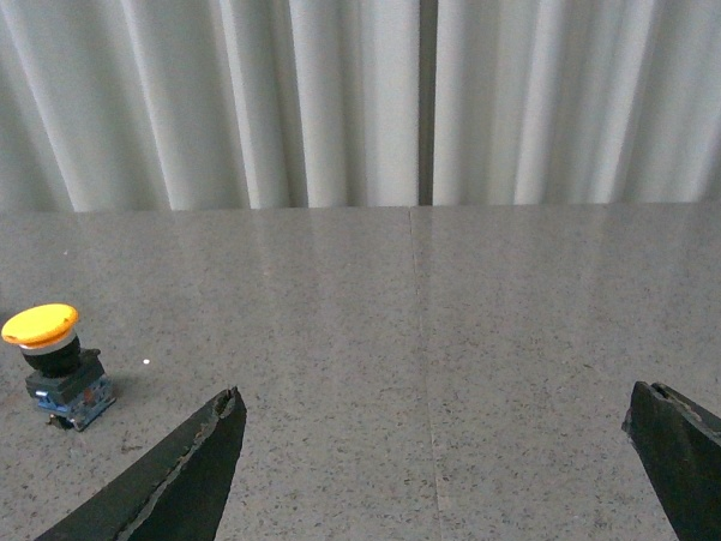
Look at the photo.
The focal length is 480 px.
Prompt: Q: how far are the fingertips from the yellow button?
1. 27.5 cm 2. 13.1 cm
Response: 1

